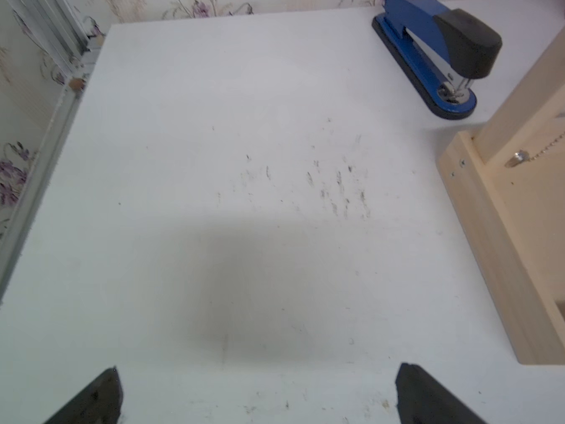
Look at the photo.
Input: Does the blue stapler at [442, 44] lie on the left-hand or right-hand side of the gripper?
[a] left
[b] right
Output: [b]
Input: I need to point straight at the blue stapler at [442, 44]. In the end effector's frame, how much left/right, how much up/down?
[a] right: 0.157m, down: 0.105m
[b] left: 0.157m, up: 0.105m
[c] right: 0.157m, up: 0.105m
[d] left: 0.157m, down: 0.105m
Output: [c]
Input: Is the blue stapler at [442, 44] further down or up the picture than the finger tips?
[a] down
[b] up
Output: [b]
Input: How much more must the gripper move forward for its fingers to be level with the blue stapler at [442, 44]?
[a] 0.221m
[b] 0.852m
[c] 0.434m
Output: [a]
